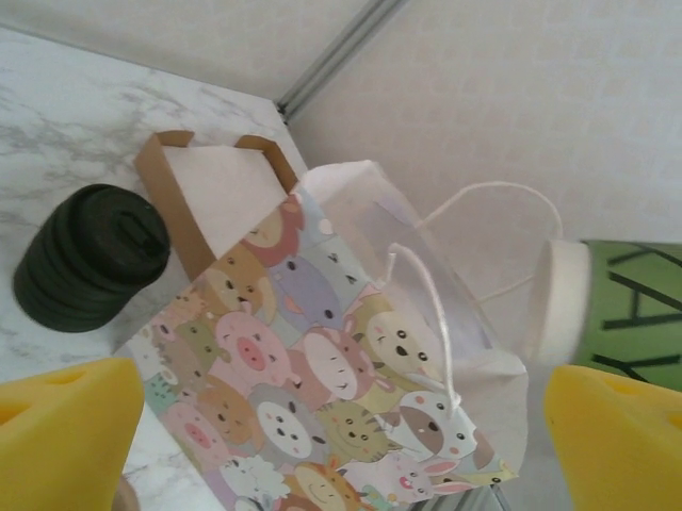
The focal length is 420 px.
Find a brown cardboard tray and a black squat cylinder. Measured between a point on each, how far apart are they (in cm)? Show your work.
Brown cardboard tray: pixel (172, 213), depth ≈ 46.9 cm
Black squat cylinder: pixel (91, 256), depth ≈ 29.4 cm
Offset in the image plane ≈ 4.9 cm
Depth offset = 46.9 - 29.4 = 17.5 cm
Straight-line distance = sqrt(offset in the image plane^2 + depth offset^2) = sqrt(4.9^2 + 17.5^2) = 18.2 cm
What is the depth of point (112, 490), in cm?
8.6
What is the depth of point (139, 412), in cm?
9.6
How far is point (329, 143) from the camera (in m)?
0.837
